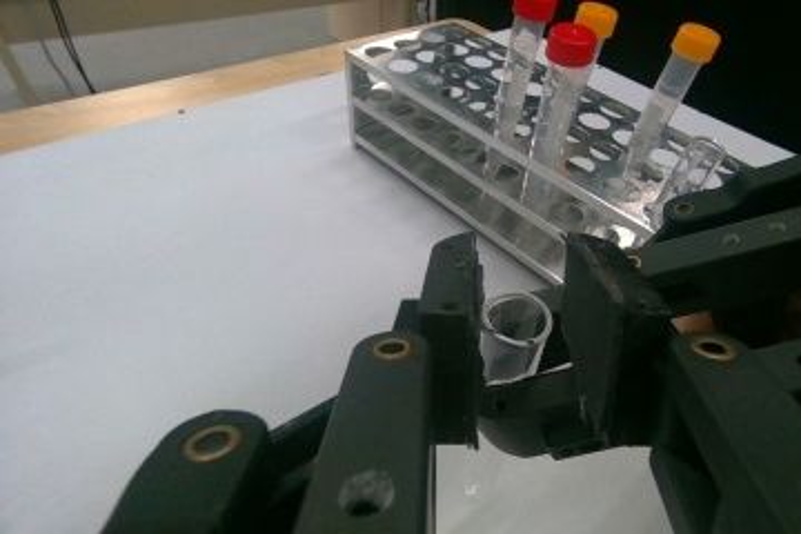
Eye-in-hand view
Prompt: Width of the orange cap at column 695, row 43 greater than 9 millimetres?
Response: yes

